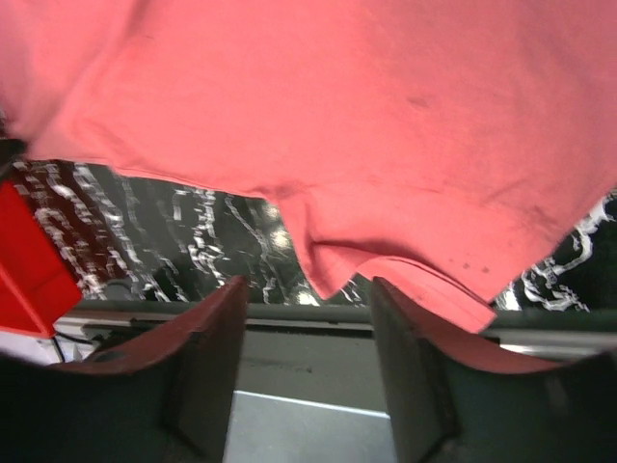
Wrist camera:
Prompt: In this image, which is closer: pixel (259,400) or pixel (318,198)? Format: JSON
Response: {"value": "pixel (318,198)"}

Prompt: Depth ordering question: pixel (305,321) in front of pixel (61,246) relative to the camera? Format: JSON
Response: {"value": true}

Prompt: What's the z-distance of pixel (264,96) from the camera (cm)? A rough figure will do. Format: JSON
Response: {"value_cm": 30}

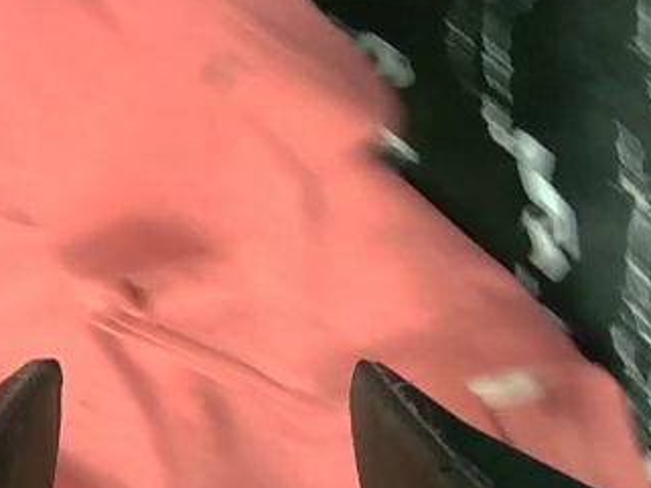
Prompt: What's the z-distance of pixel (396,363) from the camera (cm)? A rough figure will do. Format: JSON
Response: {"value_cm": 32}

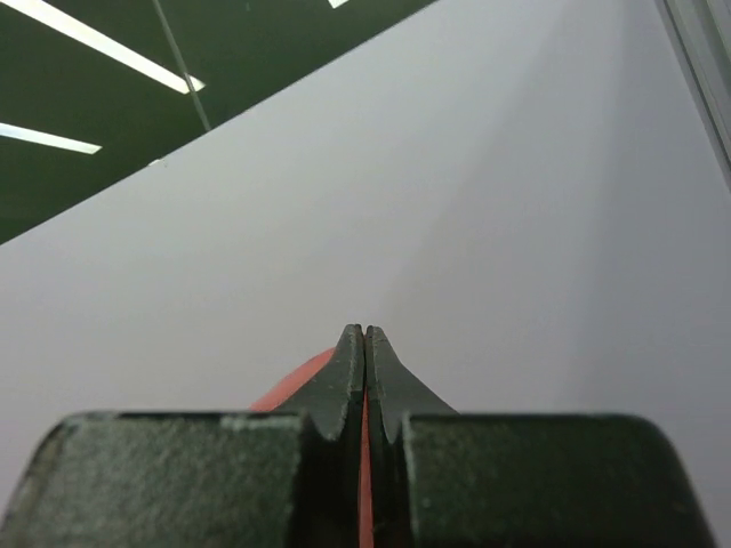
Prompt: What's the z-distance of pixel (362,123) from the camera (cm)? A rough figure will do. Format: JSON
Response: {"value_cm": 44}

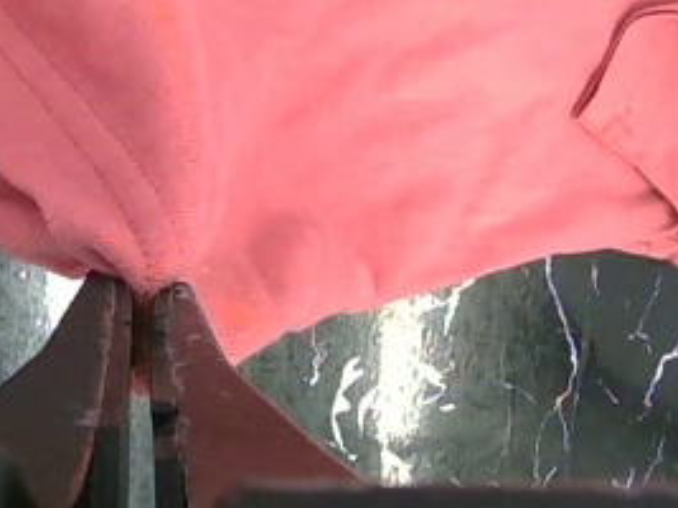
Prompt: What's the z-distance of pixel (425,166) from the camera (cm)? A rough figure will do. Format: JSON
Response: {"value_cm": 39}

